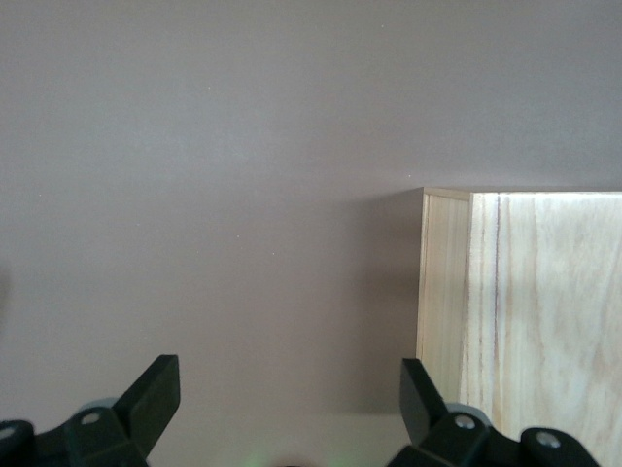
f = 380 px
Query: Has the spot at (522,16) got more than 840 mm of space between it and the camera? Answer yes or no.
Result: No
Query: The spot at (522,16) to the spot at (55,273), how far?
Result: ~870 mm
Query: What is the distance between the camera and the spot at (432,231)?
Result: ~569 mm
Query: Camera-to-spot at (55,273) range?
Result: ~648 mm
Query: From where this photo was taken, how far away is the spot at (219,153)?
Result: ~613 mm
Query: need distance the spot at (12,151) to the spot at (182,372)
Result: ~468 mm
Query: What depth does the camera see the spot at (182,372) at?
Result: ~672 mm
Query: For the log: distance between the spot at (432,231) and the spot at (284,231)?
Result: ~238 mm
